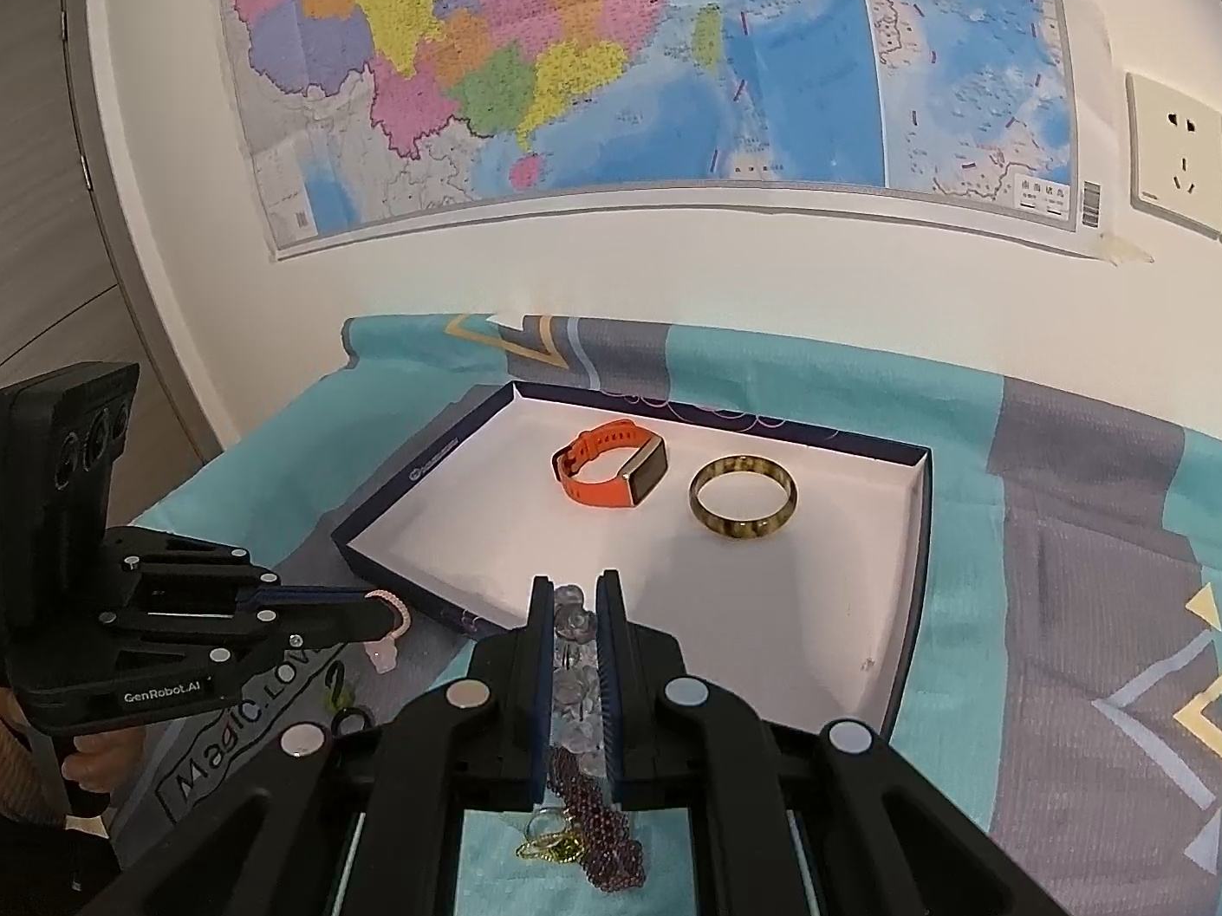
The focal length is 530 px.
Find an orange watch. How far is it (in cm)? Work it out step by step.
Location: (646, 465)
Opposite edges: (563, 486), (665, 448)
Apparent size = sqrt((665 - 563)**2 + (486 - 448)**2) = 109 px
Real size ~ 6.4 cm
Depth = focal length * real size / apparent size = 530 * 6.4 / 109 = 31.1 cm
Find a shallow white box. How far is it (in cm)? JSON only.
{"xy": [801, 618], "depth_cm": 22.1}
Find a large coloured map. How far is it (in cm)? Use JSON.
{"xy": [445, 35], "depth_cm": 33.8}
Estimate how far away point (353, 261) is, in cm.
58.3
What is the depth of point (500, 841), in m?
0.166
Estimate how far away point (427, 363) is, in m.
0.557
